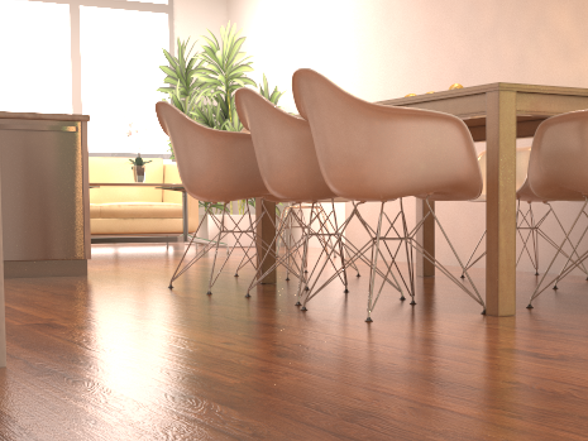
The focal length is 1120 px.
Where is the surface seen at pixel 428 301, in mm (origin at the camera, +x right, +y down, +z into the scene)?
(543, 328, 4494)

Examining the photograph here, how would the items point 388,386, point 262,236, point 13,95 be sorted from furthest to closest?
1. point 13,95
2. point 262,236
3. point 388,386

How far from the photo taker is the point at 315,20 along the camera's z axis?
34.3ft

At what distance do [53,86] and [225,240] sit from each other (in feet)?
8.10

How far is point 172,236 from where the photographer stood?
920 cm

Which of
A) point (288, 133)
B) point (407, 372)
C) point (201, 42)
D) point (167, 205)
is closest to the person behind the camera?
point (407, 372)

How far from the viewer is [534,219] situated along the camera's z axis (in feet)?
20.9

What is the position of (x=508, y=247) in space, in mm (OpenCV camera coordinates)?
(749, 91, 3847)

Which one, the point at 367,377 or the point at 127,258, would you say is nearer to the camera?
the point at 367,377

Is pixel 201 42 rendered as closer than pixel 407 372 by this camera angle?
No

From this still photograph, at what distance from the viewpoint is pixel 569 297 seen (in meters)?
4.60

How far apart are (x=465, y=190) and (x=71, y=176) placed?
3046 mm

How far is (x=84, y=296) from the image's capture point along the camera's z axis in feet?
16.2

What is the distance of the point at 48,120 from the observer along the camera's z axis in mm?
6341

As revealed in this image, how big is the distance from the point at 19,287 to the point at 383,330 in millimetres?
2621

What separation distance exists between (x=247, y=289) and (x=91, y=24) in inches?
279

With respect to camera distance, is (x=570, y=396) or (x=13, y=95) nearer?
(x=570, y=396)

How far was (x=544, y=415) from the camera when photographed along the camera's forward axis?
2009 millimetres

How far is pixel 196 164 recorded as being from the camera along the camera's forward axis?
16.7ft

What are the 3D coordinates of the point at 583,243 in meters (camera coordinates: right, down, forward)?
(1.58, 0.12, 5.99)

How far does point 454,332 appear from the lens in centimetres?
336

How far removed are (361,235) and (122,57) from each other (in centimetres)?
457

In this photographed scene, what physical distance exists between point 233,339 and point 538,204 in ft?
11.4
